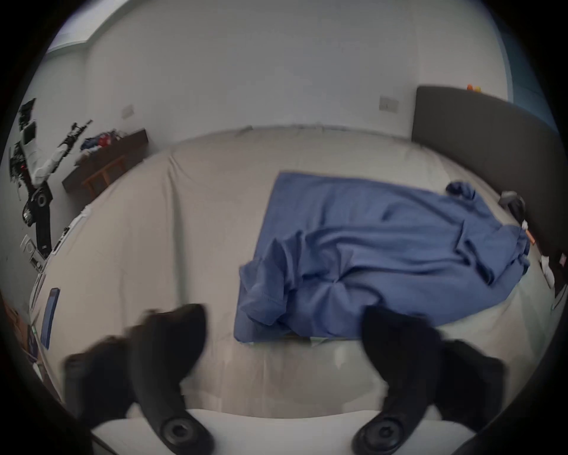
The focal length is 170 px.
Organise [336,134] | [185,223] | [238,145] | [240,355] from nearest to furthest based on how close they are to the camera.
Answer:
1. [240,355]
2. [185,223]
3. [238,145]
4. [336,134]

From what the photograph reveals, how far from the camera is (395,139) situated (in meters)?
0.881

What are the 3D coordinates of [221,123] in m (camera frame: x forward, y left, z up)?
(1.027, 0.463, 0.773)

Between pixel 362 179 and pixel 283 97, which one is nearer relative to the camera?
pixel 362 179

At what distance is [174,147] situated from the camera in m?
0.905

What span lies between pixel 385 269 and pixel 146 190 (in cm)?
59.5

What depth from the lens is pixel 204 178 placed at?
39.6 centimetres

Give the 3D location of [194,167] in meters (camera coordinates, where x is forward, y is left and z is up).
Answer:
(0.482, 0.296, 0.199)

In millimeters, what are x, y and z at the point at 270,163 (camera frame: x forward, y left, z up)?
(449, 39, 182)

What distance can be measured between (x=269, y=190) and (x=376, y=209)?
20.0cm

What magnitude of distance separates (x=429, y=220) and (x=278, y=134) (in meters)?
0.803

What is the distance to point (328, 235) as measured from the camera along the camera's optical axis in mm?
201

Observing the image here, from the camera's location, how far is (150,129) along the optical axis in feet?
3.180

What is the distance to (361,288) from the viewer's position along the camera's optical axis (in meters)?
0.151

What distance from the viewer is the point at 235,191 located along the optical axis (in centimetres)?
32.8

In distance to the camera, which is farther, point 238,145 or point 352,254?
point 238,145

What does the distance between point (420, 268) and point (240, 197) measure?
12.27 inches

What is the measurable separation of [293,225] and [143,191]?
0.474 m

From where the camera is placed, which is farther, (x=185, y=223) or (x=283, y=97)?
(x=283, y=97)

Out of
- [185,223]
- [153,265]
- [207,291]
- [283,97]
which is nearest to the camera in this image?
[207,291]

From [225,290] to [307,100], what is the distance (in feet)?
4.063

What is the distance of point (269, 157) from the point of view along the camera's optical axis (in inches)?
19.32

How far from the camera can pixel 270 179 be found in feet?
1.195
